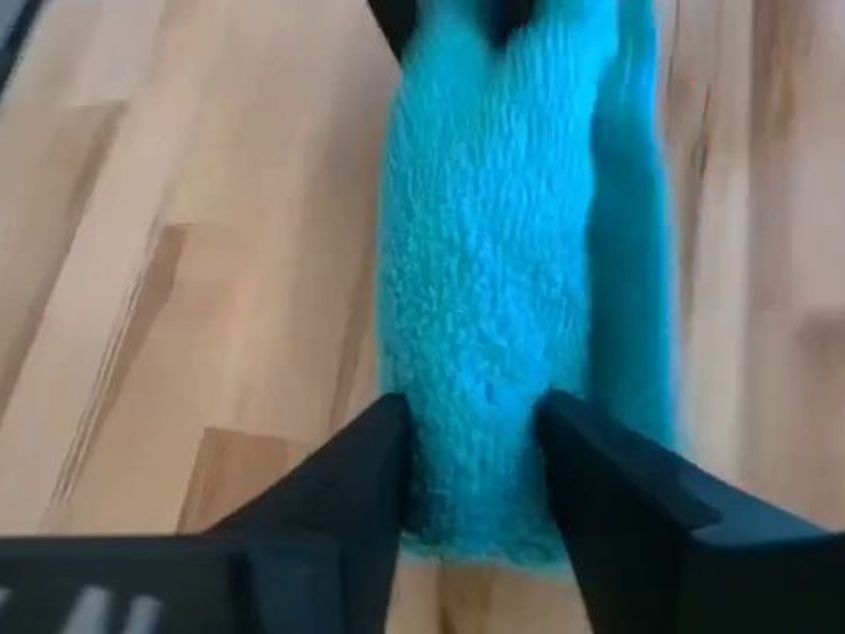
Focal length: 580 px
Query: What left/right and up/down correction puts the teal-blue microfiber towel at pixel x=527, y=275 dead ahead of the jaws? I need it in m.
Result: right by 0.008, up by 0.027
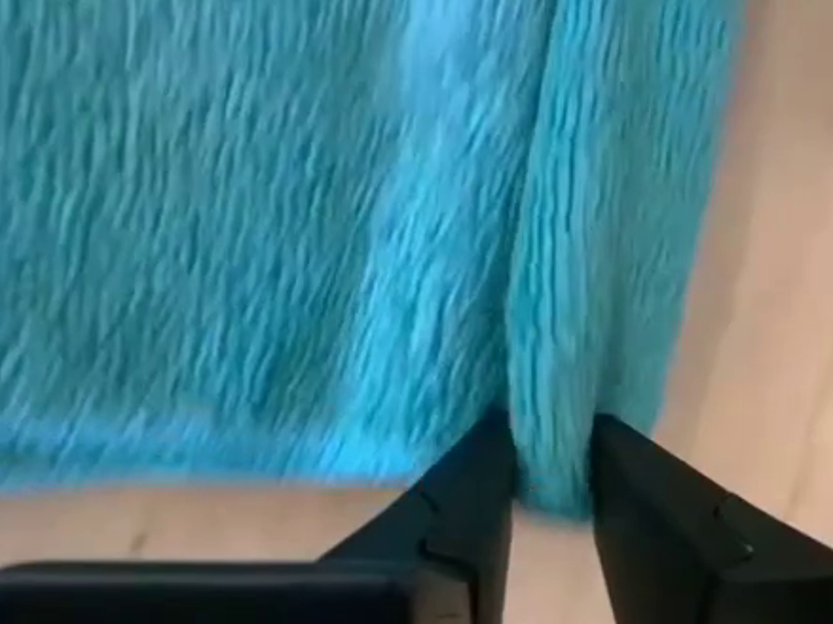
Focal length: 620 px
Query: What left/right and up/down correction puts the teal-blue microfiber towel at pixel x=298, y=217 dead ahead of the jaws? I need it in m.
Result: left by 0.044, up by 0.039
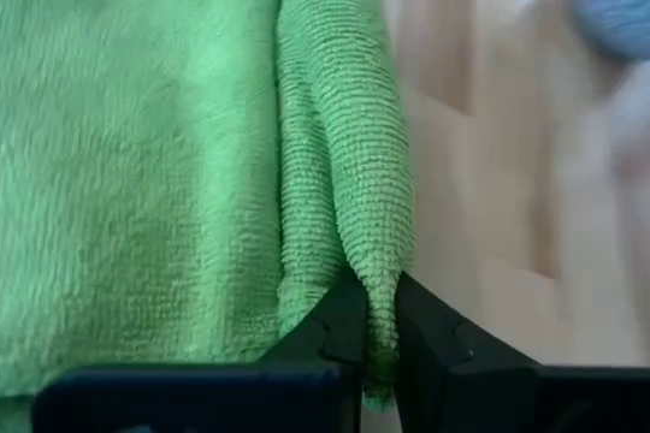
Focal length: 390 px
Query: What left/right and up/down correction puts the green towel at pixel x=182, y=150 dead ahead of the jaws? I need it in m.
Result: left by 0.056, up by 0.036
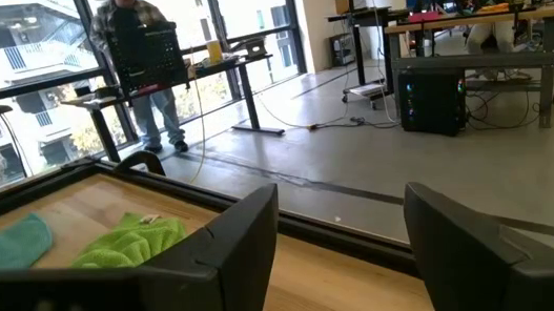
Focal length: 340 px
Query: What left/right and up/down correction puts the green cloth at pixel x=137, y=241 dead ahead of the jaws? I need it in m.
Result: left by 0.207, down by 0.186
